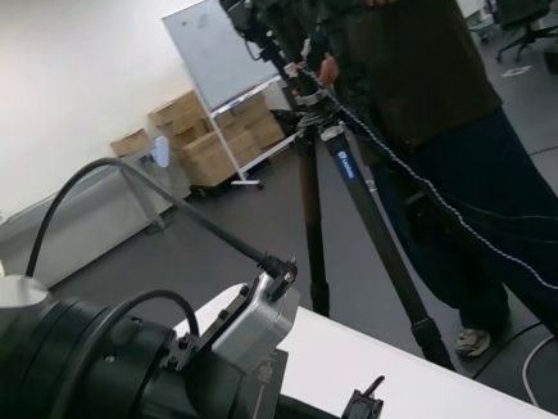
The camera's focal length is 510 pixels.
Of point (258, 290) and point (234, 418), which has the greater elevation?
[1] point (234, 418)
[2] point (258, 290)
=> [2]
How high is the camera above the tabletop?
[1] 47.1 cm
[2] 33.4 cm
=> [1]
